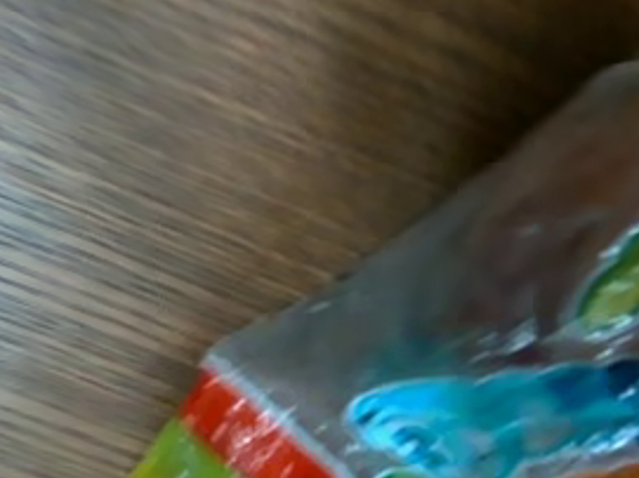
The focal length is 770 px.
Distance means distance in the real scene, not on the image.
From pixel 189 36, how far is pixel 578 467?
6.2 centimetres

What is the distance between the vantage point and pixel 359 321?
8.9 cm

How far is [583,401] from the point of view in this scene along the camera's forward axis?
8.0 cm

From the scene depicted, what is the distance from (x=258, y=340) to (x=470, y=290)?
1.07 inches

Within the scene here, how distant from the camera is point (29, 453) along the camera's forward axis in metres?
0.11

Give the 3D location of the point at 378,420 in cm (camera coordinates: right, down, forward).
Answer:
(0.7, 2.1, 8.7)

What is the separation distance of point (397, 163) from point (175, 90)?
26 millimetres

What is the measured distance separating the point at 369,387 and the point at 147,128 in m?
0.04

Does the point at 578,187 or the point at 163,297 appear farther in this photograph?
the point at 163,297

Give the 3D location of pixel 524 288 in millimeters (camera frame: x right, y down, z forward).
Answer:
(20, 5, 78)

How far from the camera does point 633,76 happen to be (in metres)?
0.07

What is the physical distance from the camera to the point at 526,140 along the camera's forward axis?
0.09 m

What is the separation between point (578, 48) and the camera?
0.279 feet

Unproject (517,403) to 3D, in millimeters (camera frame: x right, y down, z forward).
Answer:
(20, 17, 82)

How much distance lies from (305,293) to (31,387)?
41 mm

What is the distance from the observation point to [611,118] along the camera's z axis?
7.5cm

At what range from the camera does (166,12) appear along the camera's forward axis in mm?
82

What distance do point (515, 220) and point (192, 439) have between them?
0.151ft

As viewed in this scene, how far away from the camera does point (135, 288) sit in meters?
0.10
